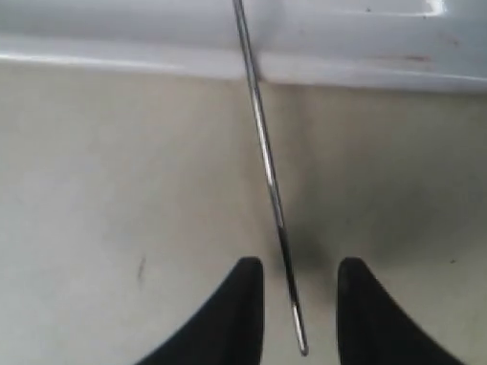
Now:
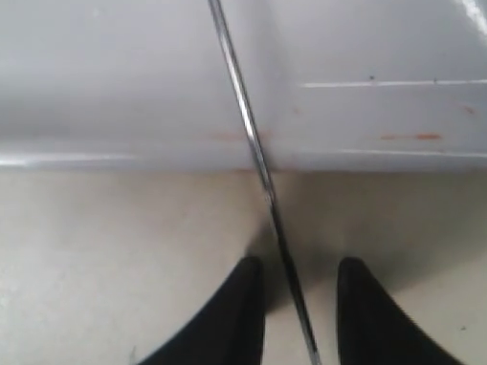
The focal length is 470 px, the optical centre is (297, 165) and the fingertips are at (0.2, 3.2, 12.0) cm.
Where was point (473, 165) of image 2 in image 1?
[457, 85]
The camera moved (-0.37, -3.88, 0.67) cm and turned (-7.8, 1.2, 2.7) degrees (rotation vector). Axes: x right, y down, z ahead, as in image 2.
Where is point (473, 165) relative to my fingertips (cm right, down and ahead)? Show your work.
Same point in image 1: (457, 85)
Lens distortion: small
Without the rotation = (457, 85) rotated by (7.8, -1.2, -2.7) degrees = (446, 10)
Shift in y = 10 - 165 = -155 px
Pixels from centre = 10 - 165 = -155 px
Depth = (focal length * move down - pixels from centre * move ahead) / shift = (470 * (-3.88) - (-155) * 0.67) / (-155) = (-1823.6 - (-103.85)) / (-155) = -1719.75 / (-155) = 11.1 cm
Right of the camera = (x - centre x) * depth / focal length = (473 - 297) * 11.1 / 470 = 4.2 cm
Down from the camera = (y - centre y) * depth / focal length = (165 - 165) * 11.1 / 470 = 0.0 cm
From the fingertips = (right, down, depth) - fingertips = (4.2, 0.0, 11.1) - (0.2, 3.2, 12.0) = (4.0, -3.2, -0.9) cm
Between the fingers? no
